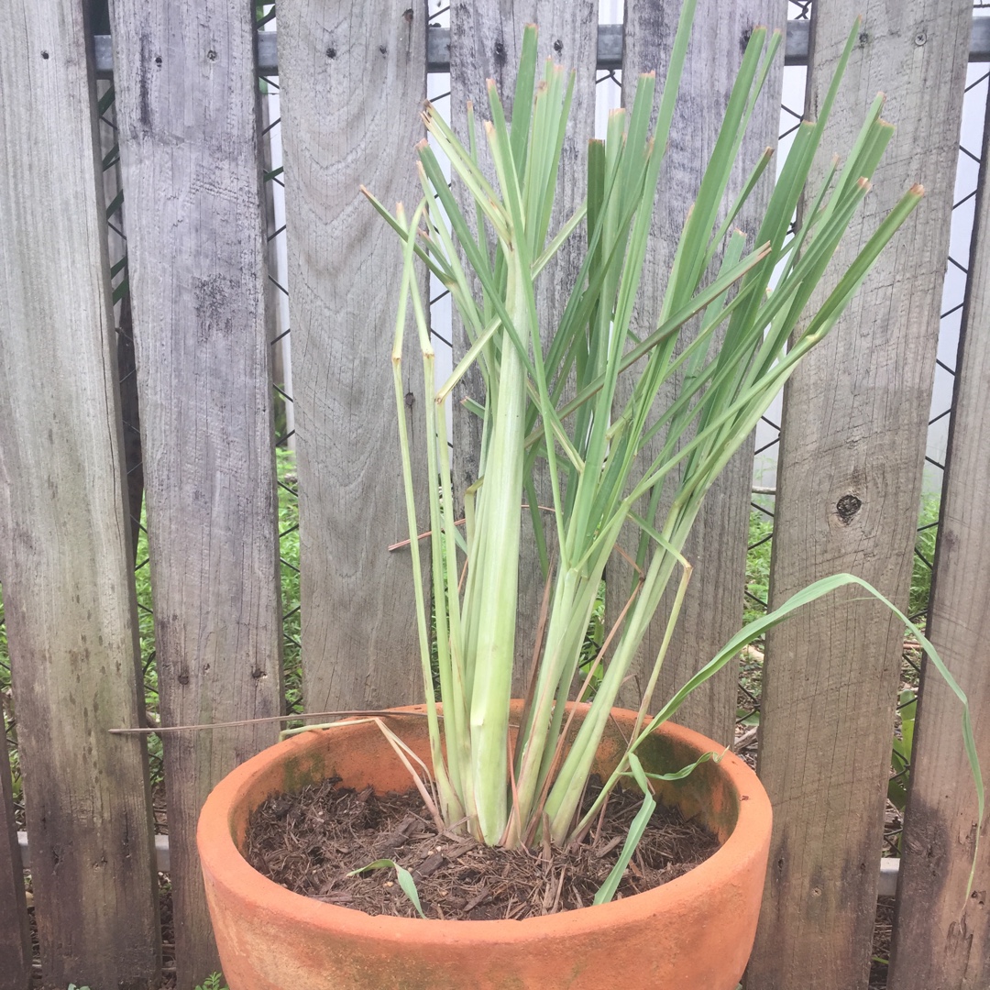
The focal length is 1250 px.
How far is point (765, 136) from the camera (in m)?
1.188
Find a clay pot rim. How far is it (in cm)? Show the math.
Position in the image: (473, 930)
Endpoints: (204, 867), (758, 852)
Apparent size = √((758 - 204)² + (867 - 852)²) = 554 px
True size ≈ 38.5 cm
Distance from the camera = focal length · true size / apparent size = 1250 · 38.5 / 554 = 86.9 cm
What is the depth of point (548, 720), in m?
1.008
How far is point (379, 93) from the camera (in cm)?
120.0
